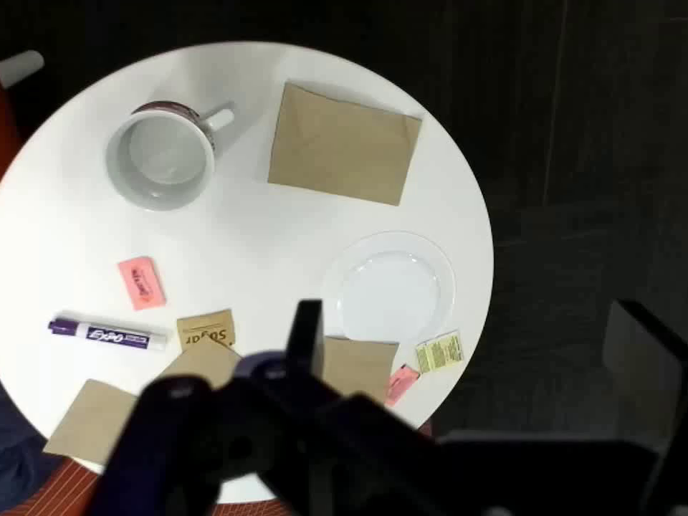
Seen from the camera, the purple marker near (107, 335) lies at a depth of 0.615 m.
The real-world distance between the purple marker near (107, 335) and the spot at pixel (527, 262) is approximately 1.127 m.
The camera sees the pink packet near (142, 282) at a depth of 0.603 m.
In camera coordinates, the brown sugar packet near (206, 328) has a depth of 0.642 m.
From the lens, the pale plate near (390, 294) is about 0.675 m away.
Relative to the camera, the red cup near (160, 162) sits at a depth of 0.544 m.
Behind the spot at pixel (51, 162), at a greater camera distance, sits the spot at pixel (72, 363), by 0.086 m.
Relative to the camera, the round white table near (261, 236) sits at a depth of 0.612 m.
